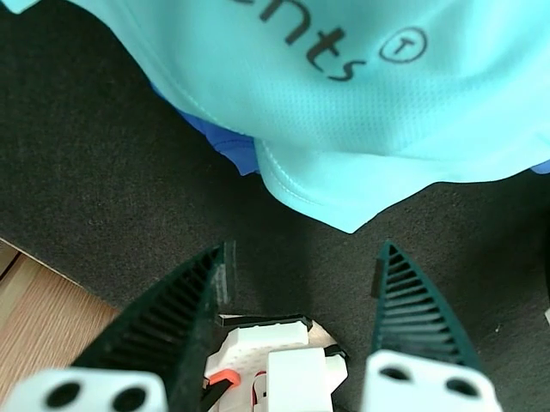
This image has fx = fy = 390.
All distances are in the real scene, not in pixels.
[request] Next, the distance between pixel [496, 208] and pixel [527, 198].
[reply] around 1.8 cm
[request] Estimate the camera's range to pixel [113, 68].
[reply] around 20.8 cm
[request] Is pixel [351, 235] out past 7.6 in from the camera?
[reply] yes
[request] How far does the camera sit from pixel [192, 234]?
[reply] around 25.4 cm
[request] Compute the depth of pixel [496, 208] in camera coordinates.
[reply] around 24.0 cm
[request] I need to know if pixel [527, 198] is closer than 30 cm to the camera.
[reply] yes
